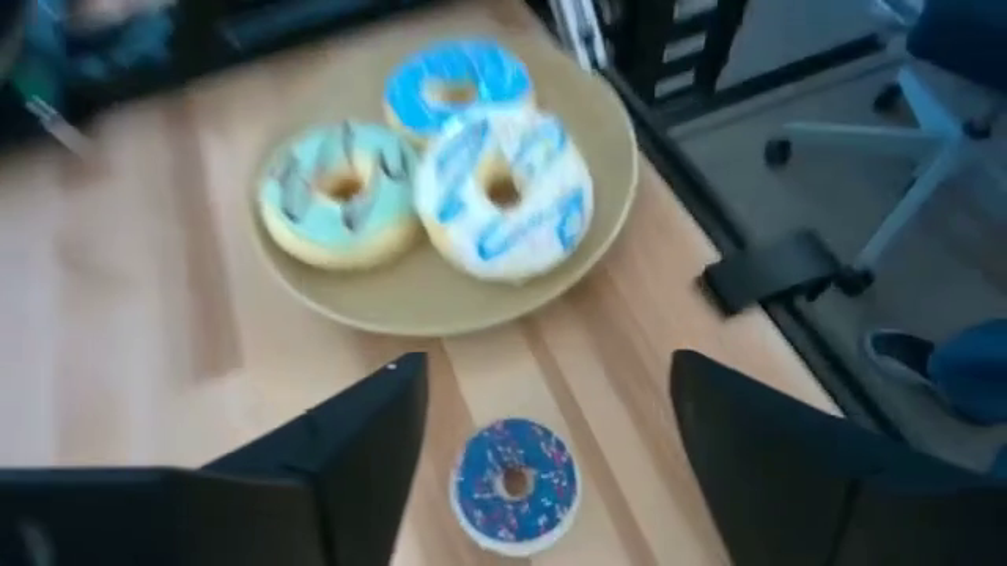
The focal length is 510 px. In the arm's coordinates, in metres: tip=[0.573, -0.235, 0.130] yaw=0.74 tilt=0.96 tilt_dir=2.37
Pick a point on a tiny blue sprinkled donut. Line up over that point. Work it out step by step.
Tiny blue sprinkled donut: pixel (515, 483)
Spot straight below the gripper: (557, 488)
Error right in the image ≈ -0.015 m
Error up in the image ≈ 0.003 m
Image right, in the arm's axes = (cos(yaw), sin(yaw)) = (cos(0.74), sin(0.74)) = (0.738, 0.674)
Image up, in the arm's axes = (-sin(yaw), cos(yaw)) = (-0.674, 0.738)
Move = error right × image right + error up × image up = -0.015 × (0.738, 0.674) + 0.003 × (-0.674, 0.738) = (-0.013, -0.008) m
Goal = tip + move = (0.573, -0.235) + (-0.013, -0.008) = (0.560, -0.243) m
Distance to move = √((-0.013)² + (-0.008)²) = 0.015 m
Lined up to begin with (within 0.02 m)? 0.015 < 0.02, so yes
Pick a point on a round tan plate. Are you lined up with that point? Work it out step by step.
Round tan plate: pixel (586, 236)
Spot straight below the gripper: (557, 488)
Error right in the image ≈ 0.020 m
Error up in the image ≈ 0.108 m
Image right, in the arm's axes = (cos(yaw), sin(yaw)) = (cos(0.74), sin(0.74)) = (0.738, 0.674)
Image up, in the arm's axes = (-sin(yaw), cos(yaw)) = (-0.674, 0.738)
Move = error right × image right + error up × image up = 0.020 × (0.738, 0.674) + 0.108 × (-0.674, 0.738) = (-0.058, 0.093) m
Goal = tip + move = (0.573, -0.235) + (-0.058, 0.093) = (0.515, -0.142) m
Distance to move = √((-0.058)² + 0.093²) = 0.110 m
Lined up (within 0.02 m)? 0.110 ≥ 0.02, so no
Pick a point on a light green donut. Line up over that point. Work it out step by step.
Light green donut: pixel (339, 194)
Spot straight below the gripper: (557, 488)
Error right in the image ≈ -0.101 m
Error up in the image ≈ 0.140 m
Image right, in the arm's axes = (cos(yaw), sin(yaw)) = (cos(0.74), sin(0.74)) = (0.738, 0.674)
Image up, in the arm's axes = (-sin(yaw), cos(yaw)) = (-0.674, 0.738)
Move = error right × image right + error up × image up = -0.101 × (0.738, 0.674) + 0.140 × (-0.674, 0.738) = (-0.169, 0.035) m
Goal = tip + move = (0.573, -0.235) + (-0.169, 0.035) = (0.404, -0.200) m
Distance to move = √((-0.169)² + 0.035²) = 0.173 m
Lined up to begin with (within 0.02 m)? 0.173 ≥ 0.02, so no
